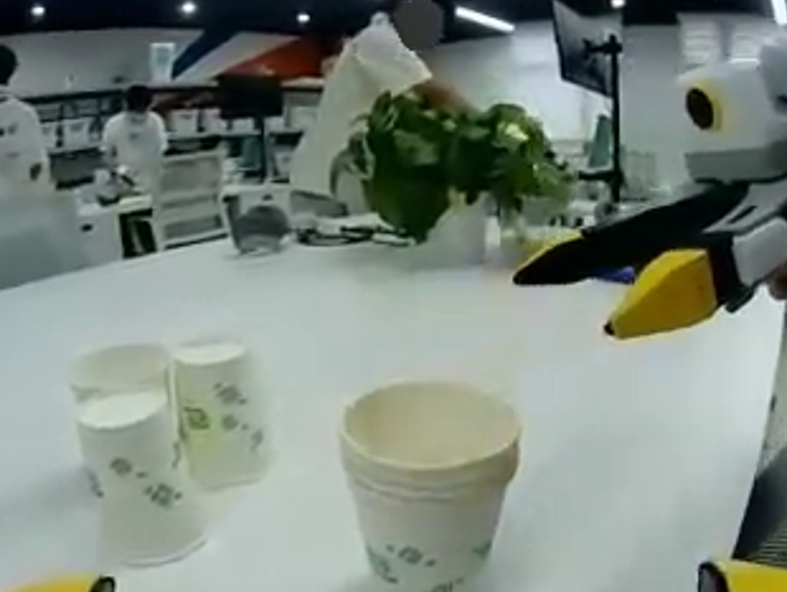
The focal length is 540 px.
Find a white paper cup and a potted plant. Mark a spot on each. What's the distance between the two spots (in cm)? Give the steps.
White paper cup: at (128, 430), depth ≈ 23.8 cm
Potted plant: at (432, 163), depth ≈ 80.4 cm
Gap across the image ≈ 35.2 cm
Depth gap = 80.4 - 23.8 = 56.6 cm
Distance = √(gap across the image² + depth gap²) = √(35.2² + 56.6²) = 66.7 cm
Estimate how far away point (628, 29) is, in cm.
494.8
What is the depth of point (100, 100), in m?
4.457
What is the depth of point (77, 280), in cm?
94.9
